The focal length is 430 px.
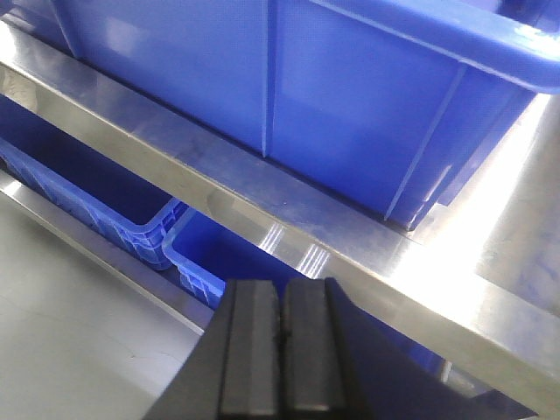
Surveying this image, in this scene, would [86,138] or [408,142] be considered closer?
[408,142]

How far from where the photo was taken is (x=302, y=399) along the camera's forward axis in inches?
3.17

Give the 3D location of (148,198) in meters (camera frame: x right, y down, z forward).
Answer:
(-0.269, 0.000, 0.888)

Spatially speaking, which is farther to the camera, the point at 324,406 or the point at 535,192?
the point at 535,192

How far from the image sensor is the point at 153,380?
3.456ft

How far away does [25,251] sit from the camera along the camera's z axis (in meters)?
1.21

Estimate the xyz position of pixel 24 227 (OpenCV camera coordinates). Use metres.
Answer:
(-0.731, 0.083, 1.254)

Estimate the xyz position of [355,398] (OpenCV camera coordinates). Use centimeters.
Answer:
(1.3, 3.3, 7.3)

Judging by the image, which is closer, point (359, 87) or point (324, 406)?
point (324, 406)

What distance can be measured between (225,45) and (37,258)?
1.16 m

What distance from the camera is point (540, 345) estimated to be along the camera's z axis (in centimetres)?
25.3

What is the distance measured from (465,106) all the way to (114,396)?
42.55 inches

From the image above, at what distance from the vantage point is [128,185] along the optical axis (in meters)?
0.89

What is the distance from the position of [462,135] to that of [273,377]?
0.18m

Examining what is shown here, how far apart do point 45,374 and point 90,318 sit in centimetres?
15.4

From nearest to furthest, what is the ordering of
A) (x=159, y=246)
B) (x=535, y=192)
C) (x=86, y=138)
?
(x=535, y=192), (x=86, y=138), (x=159, y=246)

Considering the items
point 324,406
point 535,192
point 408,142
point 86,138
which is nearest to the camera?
point 324,406

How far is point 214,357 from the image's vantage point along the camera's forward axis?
0.09 m

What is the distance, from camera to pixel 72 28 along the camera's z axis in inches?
13.81

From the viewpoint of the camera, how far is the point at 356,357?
0.08 meters

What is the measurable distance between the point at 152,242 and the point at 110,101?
39.3 centimetres

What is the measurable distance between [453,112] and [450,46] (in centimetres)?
3.8

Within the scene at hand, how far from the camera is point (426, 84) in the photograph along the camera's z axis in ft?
0.69
